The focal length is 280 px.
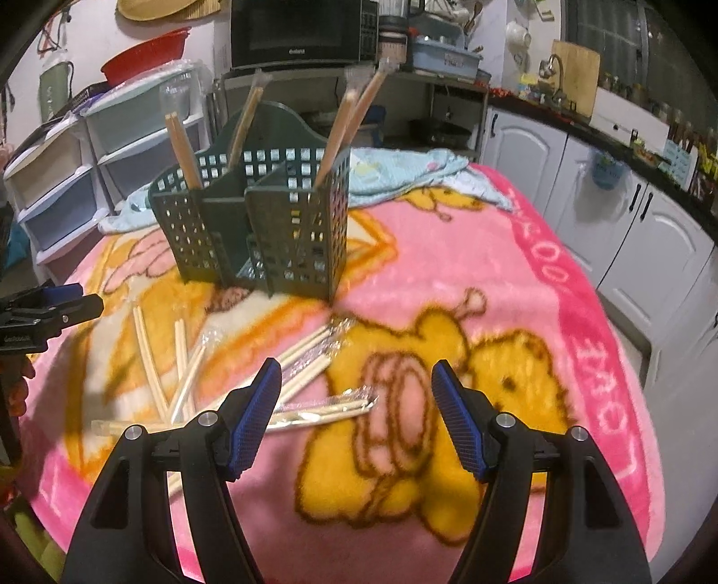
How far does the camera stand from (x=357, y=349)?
0.21 m

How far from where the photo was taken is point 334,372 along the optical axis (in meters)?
0.19

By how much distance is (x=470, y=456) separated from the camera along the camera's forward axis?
2.71 inches

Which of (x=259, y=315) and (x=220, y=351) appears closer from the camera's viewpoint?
(x=220, y=351)

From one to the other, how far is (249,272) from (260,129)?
134 millimetres

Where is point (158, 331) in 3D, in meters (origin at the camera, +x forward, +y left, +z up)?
(0.210, 0.187, -0.034)

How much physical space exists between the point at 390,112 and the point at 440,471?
1459mm

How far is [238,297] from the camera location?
242 mm

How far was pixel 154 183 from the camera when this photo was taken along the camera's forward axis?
0.18m

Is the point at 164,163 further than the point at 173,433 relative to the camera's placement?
Yes

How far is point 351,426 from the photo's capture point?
0.16 m

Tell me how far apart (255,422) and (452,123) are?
1.56 meters

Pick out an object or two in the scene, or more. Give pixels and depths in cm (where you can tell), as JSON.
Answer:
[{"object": "crumpled light blue cloth", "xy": [404, 170], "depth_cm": 42.1}, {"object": "microwave", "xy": [300, 32]}, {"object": "dark green lattice utensil holder", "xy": [265, 229], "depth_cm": 19.6}]

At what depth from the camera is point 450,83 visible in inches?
31.96

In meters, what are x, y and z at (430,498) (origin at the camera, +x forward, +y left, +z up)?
(0.128, -0.044, -0.122)

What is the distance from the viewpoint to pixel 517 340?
0.689ft

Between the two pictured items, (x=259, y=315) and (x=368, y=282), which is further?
(x=368, y=282)

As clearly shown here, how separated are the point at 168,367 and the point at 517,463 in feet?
0.79
